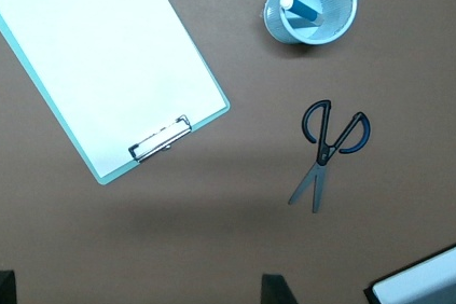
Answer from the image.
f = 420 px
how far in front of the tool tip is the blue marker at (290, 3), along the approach 31.7 centimetres
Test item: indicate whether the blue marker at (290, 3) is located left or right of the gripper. right
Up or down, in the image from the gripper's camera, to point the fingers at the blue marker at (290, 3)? up
